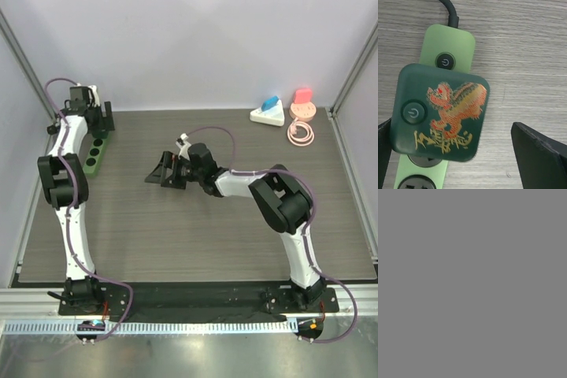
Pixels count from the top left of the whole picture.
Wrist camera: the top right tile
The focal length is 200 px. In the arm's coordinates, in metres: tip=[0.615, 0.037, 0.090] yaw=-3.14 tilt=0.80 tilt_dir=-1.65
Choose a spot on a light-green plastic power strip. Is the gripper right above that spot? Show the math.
Light-green plastic power strip: pixel (448, 41)
Going straight down, the gripper lands at: (454, 124)
Error right in the image ≈ -0.003 m
Error up in the image ≈ 0.065 m
Image right, in the arm's axes = (cos(yaw), sin(yaw)) = (cos(-3.14), sin(-3.14)) = (-1.000, -0.002)
Image up, in the arm's axes = (-sin(yaw), cos(yaw)) = (0.002, -1.000)
Move = error right · image right + error up · image up = -0.003 · (-1.000, -0.002) + 0.065 · (0.002, -1.000) = (0.003, -0.065) m
Target = tip + move = (0.615, 0.037) + (0.003, -0.065) = (0.618, -0.028) m
Length of the move = √(0.003² + (-0.065)²) = 0.065 m
Lined up (within 0.02 m)? 0.065 ≥ 0.02, so no
